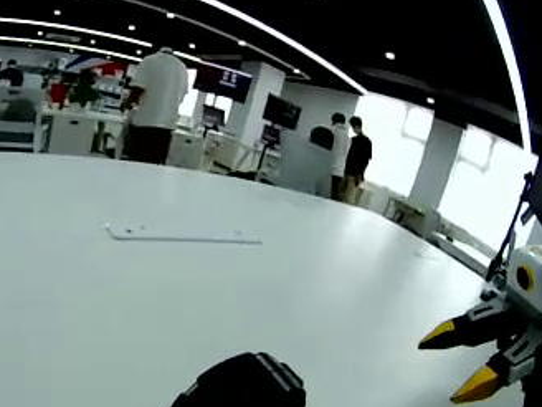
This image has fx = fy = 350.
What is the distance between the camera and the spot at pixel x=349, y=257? 758mm
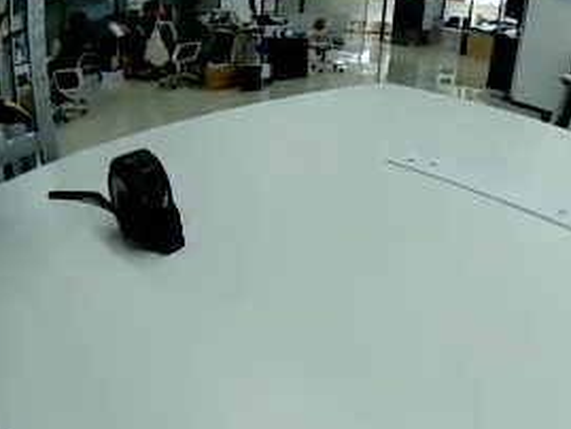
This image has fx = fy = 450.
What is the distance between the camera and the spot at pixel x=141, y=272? 406mm
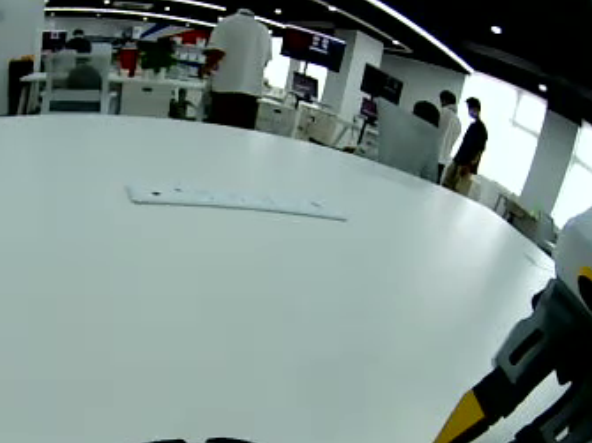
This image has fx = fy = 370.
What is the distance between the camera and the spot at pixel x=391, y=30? 5808mm
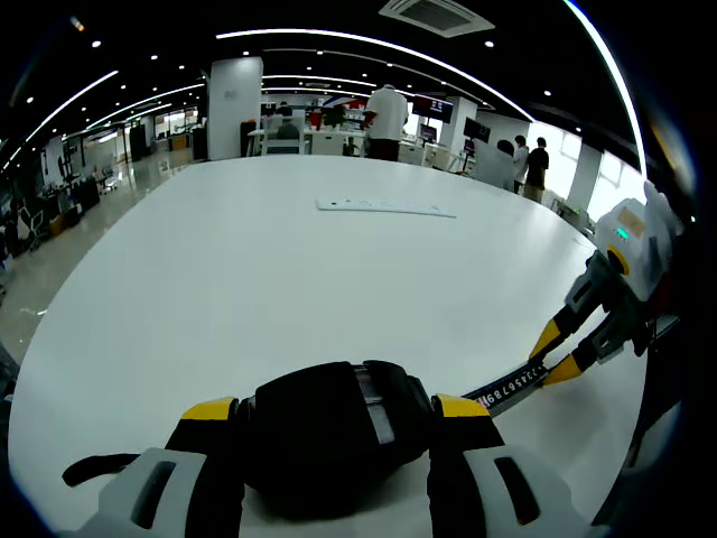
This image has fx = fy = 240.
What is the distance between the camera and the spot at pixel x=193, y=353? 154mm
